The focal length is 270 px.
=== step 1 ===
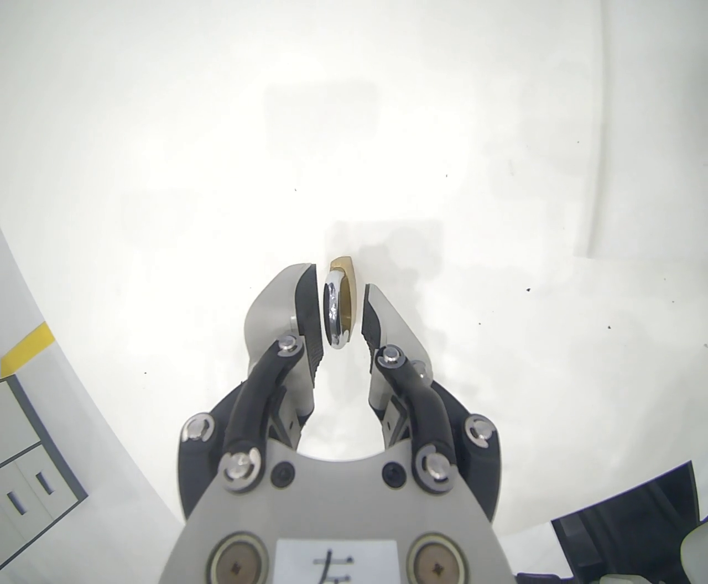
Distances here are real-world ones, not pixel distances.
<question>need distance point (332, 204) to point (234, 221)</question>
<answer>2.7 inches</answer>
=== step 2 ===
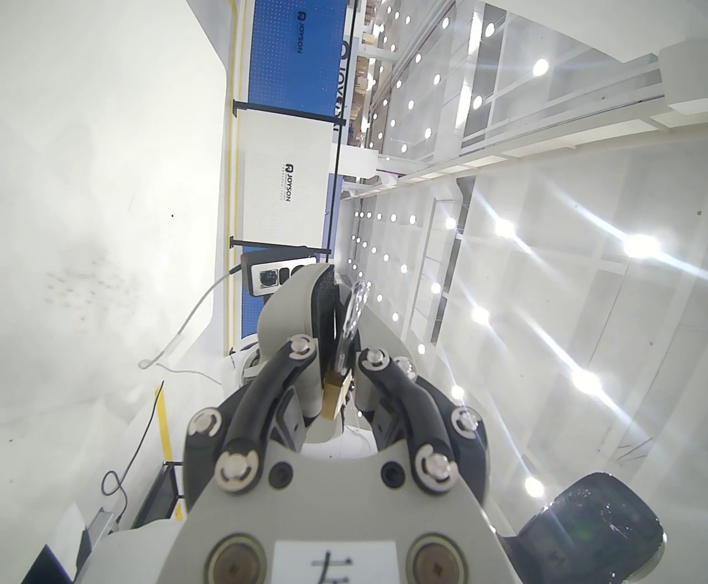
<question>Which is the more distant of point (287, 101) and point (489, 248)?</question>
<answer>point (489, 248)</answer>
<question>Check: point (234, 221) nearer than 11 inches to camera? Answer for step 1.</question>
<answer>yep</answer>
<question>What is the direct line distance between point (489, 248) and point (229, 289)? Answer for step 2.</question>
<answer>207.1 inches</answer>
